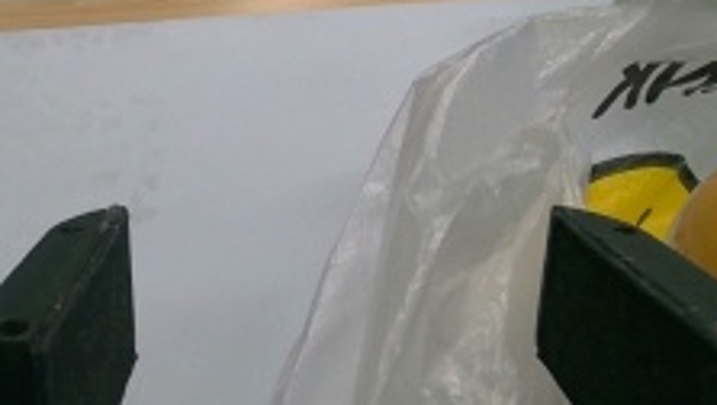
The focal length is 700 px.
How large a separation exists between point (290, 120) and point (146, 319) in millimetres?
153

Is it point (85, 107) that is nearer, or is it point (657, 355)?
point (657, 355)

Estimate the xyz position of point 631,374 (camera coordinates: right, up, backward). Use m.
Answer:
(0.031, -0.020, -0.083)

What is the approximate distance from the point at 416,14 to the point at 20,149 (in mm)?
292

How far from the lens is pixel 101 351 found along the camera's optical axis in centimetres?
8.0

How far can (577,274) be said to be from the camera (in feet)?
0.31

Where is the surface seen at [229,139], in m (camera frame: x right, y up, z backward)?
(-0.065, 0.032, -0.348)

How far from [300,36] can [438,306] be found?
0.34 metres

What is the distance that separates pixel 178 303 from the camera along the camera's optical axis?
0.26 meters

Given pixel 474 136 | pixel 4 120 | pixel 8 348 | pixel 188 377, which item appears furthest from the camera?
pixel 4 120

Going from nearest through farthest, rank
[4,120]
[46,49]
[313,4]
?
[4,120], [46,49], [313,4]

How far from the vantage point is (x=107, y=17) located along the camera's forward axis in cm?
45.0

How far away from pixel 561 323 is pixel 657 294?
20mm

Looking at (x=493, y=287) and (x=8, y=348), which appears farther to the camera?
(x=493, y=287)

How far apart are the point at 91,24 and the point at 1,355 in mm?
420

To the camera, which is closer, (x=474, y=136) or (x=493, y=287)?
(x=493, y=287)

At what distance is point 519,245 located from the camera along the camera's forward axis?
0.14 m

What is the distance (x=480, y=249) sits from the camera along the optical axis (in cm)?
14.4

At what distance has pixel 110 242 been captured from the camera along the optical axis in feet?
0.27

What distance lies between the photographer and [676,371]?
0.08 m

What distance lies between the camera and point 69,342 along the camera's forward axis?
6.8 centimetres

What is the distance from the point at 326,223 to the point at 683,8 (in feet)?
0.53

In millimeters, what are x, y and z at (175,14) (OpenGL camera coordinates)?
(-125, 128, -464)
